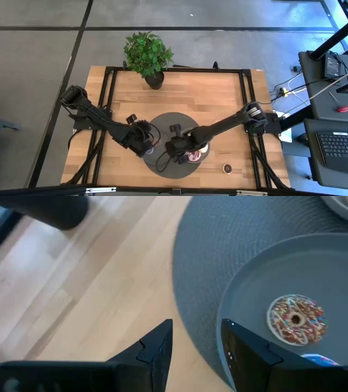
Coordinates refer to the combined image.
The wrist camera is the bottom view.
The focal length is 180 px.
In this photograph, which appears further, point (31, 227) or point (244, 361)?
point (31, 227)

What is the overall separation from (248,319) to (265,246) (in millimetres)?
90

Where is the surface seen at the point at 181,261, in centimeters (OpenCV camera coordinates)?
(0.7, -4.4, 22.7)

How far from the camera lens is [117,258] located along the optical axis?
0.840 ft

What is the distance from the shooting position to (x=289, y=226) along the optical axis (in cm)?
20.3

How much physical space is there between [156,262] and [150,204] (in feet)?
0.323

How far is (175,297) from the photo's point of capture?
217 millimetres

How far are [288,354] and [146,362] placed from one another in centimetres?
5.1

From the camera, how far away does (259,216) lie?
0.215 m

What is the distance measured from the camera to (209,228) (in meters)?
0.228

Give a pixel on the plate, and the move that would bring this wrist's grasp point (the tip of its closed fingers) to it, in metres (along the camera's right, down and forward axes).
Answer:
(239, 289), offset (0.060, -0.027, 0.084)

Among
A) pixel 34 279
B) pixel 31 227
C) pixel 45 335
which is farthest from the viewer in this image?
pixel 31 227

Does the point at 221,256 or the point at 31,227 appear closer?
the point at 221,256

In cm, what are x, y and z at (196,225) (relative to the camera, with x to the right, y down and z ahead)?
(2.7, -9.5, 23.4)

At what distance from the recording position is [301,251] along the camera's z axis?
0.608 ft

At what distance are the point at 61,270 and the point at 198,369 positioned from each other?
0.831 ft

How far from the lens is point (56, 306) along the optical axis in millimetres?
262

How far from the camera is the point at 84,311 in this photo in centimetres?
24.9
